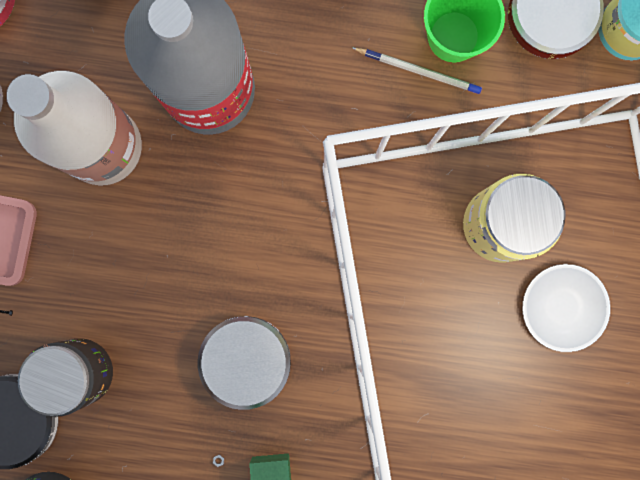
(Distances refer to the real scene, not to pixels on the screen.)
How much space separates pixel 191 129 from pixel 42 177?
150 millimetres

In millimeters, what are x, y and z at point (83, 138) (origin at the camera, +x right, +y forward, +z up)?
(-185, 981, 79)

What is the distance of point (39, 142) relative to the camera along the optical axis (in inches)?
38.29

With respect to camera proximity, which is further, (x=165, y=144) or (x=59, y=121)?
(x=165, y=144)

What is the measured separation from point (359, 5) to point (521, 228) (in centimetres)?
29.4

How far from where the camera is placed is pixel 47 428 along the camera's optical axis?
114.3 cm

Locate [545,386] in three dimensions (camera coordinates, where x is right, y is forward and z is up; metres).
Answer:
(0.212, 1.179, -0.138)

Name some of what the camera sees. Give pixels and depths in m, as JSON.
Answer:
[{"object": "pencil", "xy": [420, 70], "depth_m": 1.185}, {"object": "cup", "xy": [462, 27], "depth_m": 1.189}]

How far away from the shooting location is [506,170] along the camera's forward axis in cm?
118.8

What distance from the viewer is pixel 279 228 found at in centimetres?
118.5

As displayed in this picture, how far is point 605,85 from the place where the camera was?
3.908 feet

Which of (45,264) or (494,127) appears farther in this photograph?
(45,264)

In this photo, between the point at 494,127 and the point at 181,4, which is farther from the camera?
the point at 494,127

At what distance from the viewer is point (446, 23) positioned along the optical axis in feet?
3.902

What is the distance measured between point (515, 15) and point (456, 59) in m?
0.071

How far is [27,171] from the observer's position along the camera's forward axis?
1187 mm

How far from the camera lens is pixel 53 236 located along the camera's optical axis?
1.185 m

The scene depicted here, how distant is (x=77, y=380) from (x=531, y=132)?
0.473m
